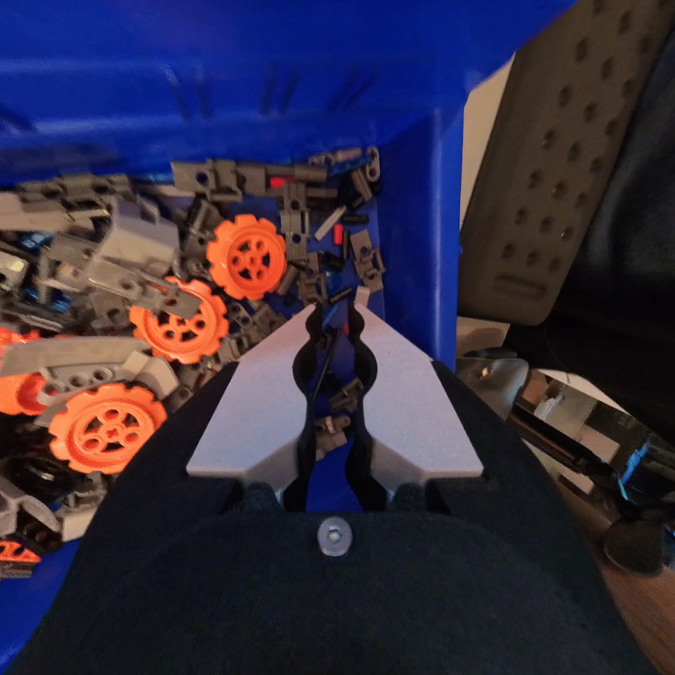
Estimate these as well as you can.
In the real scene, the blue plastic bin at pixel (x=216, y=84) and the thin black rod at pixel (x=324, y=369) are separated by 13.9 cm, point to point.
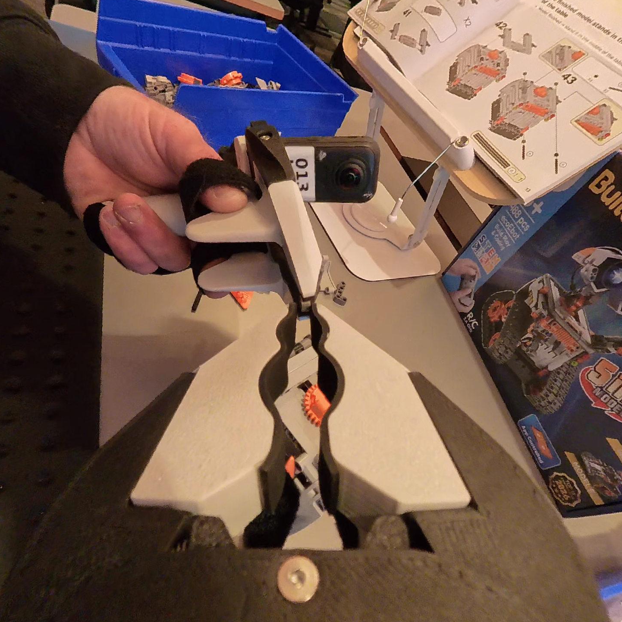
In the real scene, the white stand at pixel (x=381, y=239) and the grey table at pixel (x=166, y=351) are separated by 34.5 cm, point to point.
